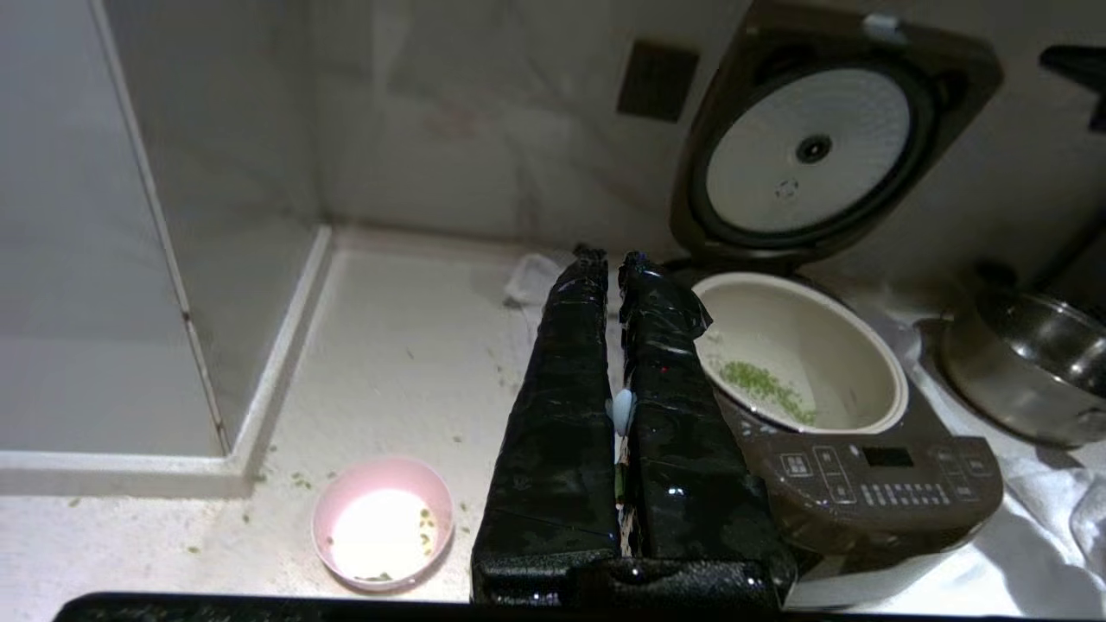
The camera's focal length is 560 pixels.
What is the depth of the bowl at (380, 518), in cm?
50.8
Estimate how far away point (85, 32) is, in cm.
28.1
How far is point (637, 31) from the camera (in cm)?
68.9
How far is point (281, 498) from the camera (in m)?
0.519
